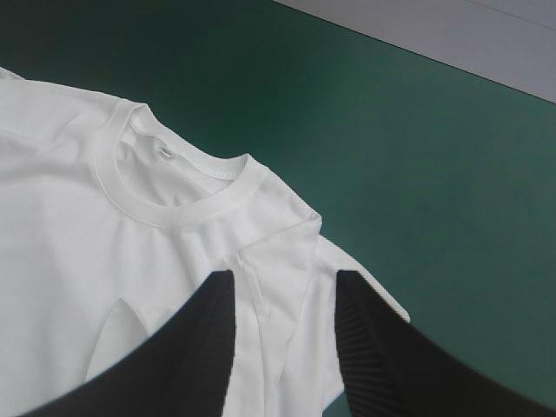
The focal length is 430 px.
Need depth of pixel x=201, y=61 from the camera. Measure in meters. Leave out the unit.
0.542

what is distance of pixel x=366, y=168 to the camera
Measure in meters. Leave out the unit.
0.470

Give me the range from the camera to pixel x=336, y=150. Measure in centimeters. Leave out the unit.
48.0

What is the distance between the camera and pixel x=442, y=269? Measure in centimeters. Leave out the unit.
41.0

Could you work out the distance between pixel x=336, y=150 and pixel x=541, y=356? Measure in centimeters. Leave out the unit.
27.0

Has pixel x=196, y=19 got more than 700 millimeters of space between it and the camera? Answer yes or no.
no

